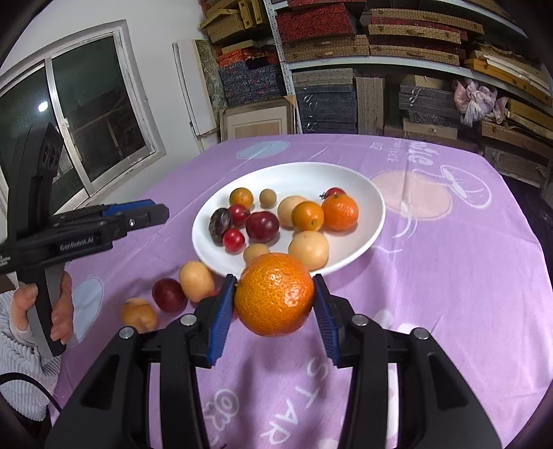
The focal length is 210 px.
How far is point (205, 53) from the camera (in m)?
1.198
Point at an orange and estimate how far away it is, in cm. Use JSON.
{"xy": [275, 290], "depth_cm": 9.8}
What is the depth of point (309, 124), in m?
1.313
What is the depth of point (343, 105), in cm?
110.8
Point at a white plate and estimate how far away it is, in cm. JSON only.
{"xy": [308, 180], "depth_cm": 35.7}
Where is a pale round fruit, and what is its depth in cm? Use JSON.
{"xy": [308, 247], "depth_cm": 20.6}
